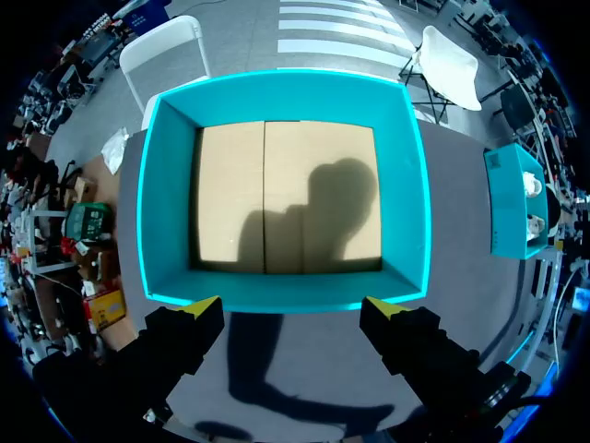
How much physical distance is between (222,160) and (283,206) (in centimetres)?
14.3

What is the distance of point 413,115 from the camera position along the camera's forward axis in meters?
0.20

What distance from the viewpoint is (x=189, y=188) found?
1.080 feet

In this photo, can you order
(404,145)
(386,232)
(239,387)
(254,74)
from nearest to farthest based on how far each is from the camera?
(254,74), (404,145), (386,232), (239,387)

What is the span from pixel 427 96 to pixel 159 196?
6.524 feet

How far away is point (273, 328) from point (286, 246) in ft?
0.53

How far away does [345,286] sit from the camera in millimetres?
261

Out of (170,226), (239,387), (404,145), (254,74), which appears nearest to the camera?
(254,74)

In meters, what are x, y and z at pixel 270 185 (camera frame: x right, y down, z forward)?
(-0.039, -0.069, 0.331)

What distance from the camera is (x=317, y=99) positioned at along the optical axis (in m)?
0.26

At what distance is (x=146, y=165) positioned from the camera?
19.9 cm

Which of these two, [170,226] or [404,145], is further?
[170,226]

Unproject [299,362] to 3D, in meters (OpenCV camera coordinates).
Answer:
(0.012, 0.287, 0.340)

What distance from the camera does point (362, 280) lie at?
285mm

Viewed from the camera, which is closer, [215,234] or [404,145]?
[404,145]

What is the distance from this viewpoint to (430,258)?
13.42 inches

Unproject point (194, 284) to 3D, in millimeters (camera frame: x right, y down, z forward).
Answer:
(-145, 87, 253)

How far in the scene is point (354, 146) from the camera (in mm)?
332

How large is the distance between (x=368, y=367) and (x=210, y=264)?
0.42 meters

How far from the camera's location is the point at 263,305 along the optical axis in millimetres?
208

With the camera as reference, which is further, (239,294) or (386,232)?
(386,232)

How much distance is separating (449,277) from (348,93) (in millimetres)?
443

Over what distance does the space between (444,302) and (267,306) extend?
1.416 ft
